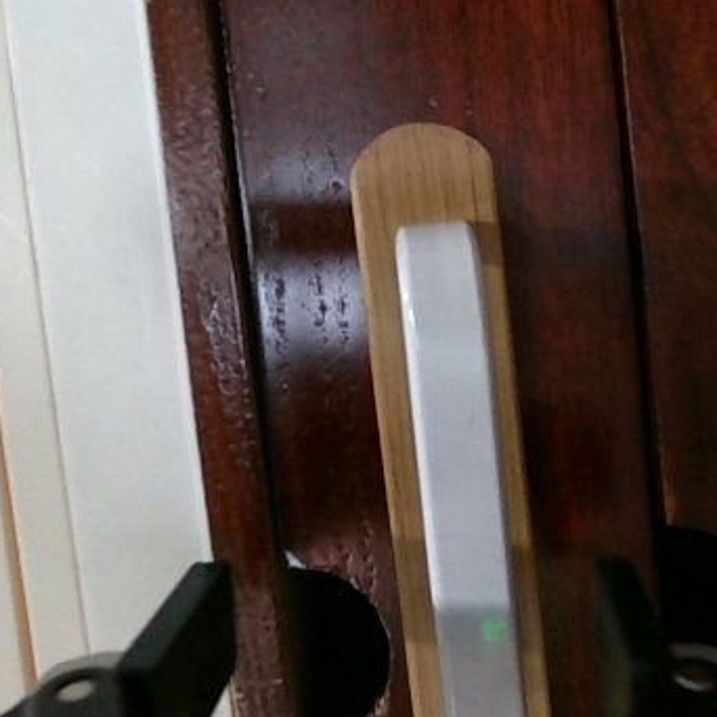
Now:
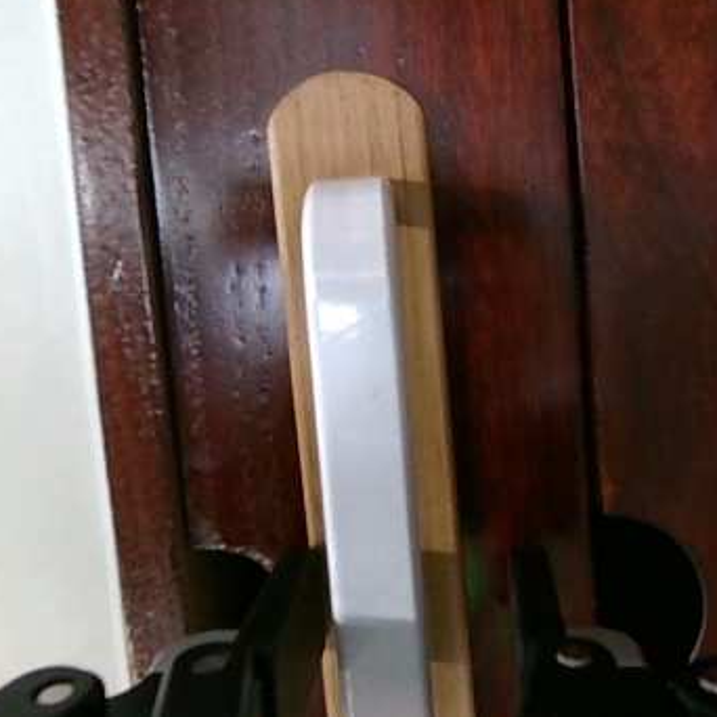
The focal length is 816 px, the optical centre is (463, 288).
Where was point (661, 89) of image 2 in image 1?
[708, 130]
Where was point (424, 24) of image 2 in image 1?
[490, 77]
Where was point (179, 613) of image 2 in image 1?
[273, 629]
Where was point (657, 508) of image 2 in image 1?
[714, 517]
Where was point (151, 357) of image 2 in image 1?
[245, 392]
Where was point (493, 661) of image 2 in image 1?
[566, 665]
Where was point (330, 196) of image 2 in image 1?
[422, 241]
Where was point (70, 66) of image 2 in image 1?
[166, 124]
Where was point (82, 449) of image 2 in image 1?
[180, 478]
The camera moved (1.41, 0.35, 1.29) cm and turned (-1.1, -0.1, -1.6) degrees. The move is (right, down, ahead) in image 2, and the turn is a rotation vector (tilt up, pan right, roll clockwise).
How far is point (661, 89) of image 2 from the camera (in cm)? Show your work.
Match in image 1: (708, 130)
Lens distortion: small
Without the rotation = (708, 130) rotated by (1.1, 0.1, 1.6) degrees = (715, 121)
Shift in x = 715 - 661 = 54 px
Pixels from centre = 715 - 463 = 252 px
Depth = (focal length × move right - pixels from centre × move ahead) / shift = (816 × 1.41 - 252 × 1.29) / 54 = (1150.56 - 325.08) / 54 = 825.48 / 54 = 15.3 cm
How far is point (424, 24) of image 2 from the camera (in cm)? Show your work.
Match in image 1: (490, 77)
Lens distortion: small
Without the rotation = (490, 77) rotated by (1.1, 0.1, 1.6) degrees = (498, 61)
Shift in x = 498 - 424 = 74 px
Pixels from centre = 498 - 463 = 35 px
Depth = (focal length × move right - pixels from centre × move ahead) / shift = (816 × 1.41 - 35 × 1.29) / 74 = (1150.56 - 45.15) / 74 = 1105.41 / 74 = 14.9 cm
